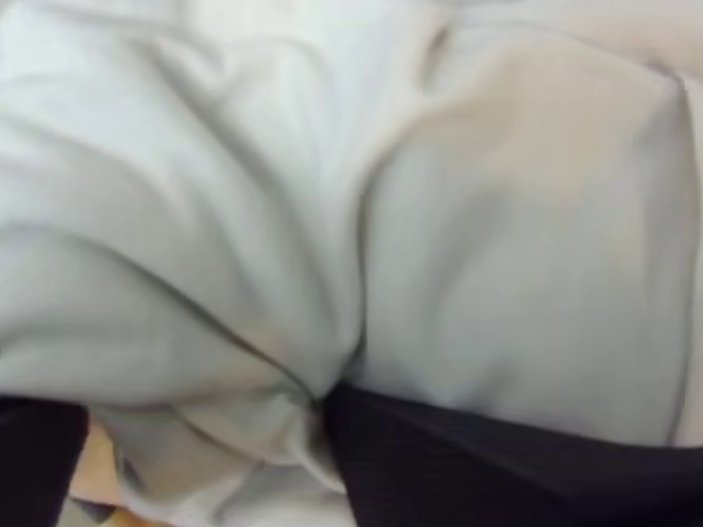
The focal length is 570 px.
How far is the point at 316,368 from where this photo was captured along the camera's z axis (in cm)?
9.7

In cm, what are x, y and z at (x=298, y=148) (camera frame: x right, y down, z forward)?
(-0.9, -2.0, 9.9)

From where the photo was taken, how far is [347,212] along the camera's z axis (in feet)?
0.319

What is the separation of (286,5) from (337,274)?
56mm

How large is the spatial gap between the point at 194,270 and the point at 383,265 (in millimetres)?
32

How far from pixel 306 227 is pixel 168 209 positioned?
24 millimetres

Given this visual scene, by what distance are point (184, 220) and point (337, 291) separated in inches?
1.12

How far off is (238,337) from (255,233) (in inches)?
0.69

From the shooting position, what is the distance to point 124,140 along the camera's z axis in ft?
0.288

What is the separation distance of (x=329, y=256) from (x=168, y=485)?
0.049 m

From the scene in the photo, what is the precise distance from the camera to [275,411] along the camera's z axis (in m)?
0.094

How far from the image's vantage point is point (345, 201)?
97 mm

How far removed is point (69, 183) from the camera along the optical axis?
0.272ft

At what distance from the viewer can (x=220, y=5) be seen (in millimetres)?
104

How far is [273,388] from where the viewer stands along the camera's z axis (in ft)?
0.312

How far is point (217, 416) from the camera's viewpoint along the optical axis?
91mm

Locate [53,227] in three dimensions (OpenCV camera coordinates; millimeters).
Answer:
(-48, -6, 82)

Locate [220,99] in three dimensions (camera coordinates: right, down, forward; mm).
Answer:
(-23, -30, 98)
